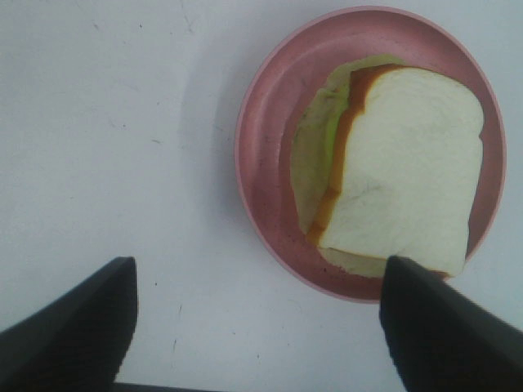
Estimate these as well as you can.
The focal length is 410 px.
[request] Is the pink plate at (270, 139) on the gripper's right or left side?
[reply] right
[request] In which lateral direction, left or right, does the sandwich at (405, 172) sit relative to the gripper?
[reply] right
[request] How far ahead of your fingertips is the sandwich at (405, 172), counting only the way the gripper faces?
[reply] about 151 mm
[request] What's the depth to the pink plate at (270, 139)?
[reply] about 293 mm
